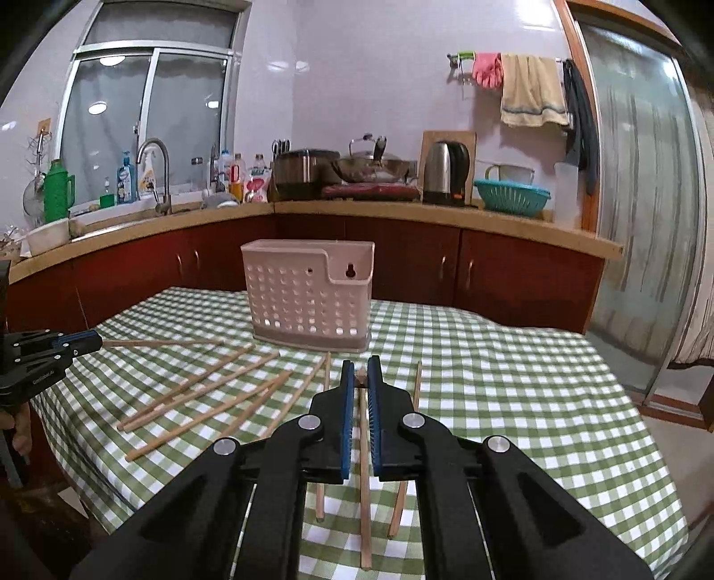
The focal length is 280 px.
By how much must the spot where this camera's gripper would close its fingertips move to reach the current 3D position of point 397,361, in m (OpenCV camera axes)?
(0.052, 0.045, 0.236)

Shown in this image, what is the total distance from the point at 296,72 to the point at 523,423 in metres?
2.158

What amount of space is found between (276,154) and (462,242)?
41.91 inches

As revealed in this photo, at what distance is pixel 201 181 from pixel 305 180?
2.294 feet

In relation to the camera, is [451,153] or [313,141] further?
[313,141]

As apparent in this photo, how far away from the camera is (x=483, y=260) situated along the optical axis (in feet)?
2.004

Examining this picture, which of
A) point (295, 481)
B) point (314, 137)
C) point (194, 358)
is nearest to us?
point (295, 481)

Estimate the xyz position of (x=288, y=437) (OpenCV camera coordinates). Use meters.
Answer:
(-0.020, 0.039, 0.069)

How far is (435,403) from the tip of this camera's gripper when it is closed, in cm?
19.2

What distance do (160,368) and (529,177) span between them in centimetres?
113.5

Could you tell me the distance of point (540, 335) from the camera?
0.419 m

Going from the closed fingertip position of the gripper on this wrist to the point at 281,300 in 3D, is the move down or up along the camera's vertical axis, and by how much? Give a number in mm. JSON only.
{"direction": "up", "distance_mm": 38}

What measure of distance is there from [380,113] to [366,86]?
209mm

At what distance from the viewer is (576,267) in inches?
18.49

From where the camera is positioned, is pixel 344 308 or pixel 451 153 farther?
pixel 451 153

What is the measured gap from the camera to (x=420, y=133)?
1100 millimetres

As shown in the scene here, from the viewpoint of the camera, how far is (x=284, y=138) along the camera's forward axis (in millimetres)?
1528

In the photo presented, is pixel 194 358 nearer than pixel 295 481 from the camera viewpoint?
No

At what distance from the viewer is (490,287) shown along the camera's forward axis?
0.620 m

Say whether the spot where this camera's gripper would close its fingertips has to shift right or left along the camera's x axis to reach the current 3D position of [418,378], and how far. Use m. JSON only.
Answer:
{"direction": "right", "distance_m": 0.073}

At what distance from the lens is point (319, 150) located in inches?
41.39

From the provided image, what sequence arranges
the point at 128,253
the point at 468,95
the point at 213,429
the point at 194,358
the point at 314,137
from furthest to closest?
the point at 314,137
the point at 468,95
the point at 128,253
the point at 194,358
the point at 213,429

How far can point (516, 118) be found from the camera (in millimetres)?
774

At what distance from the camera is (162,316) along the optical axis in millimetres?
464

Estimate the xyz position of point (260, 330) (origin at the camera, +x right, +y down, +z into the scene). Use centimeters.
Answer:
(-15.3, 4.6, 40.4)

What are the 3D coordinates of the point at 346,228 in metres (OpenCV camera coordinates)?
(-0.037, -0.225, 0.823)

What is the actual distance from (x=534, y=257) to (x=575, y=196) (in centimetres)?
40.8
